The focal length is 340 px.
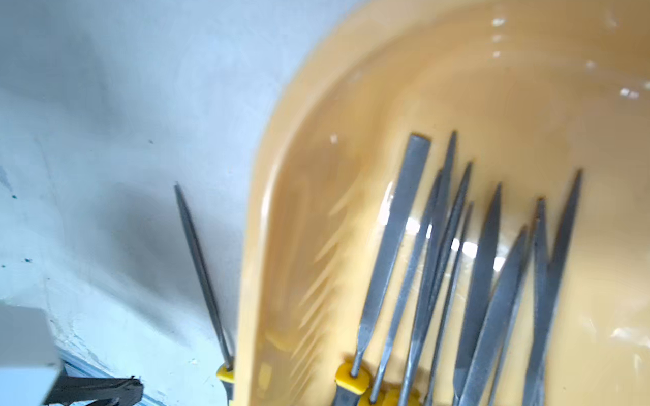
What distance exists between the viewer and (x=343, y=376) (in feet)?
0.542

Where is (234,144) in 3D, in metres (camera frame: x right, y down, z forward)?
(-0.038, -0.023, 0.153)

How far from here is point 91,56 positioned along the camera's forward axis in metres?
0.166

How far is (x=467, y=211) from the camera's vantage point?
119mm

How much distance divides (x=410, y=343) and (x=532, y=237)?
6.7 centimetres

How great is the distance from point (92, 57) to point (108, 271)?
0.132 metres

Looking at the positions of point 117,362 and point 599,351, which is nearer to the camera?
point 599,351

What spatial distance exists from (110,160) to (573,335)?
0.227 meters

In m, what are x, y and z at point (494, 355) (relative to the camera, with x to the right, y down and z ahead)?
(0.068, 0.057, 0.128)

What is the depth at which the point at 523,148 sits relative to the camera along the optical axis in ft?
0.348

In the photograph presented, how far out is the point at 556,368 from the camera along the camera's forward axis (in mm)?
126

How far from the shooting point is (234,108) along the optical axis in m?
0.146

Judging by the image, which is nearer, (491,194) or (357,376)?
(491,194)

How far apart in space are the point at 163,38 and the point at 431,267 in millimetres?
135

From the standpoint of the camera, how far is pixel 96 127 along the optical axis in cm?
18.4

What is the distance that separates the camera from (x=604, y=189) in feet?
0.329

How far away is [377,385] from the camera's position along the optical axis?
0.160m

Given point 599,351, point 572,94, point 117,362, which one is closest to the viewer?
point 572,94

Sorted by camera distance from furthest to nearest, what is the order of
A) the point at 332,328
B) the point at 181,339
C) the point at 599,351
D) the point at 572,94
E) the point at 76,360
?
the point at 76,360
the point at 181,339
the point at 332,328
the point at 599,351
the point at 572,94

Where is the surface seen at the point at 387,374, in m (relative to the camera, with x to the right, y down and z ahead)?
(0.031, 0.080, 0.162)

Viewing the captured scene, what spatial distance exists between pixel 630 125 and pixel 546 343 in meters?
0.075

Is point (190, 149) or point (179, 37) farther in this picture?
point (190, 149)

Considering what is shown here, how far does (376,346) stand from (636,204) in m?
0.113
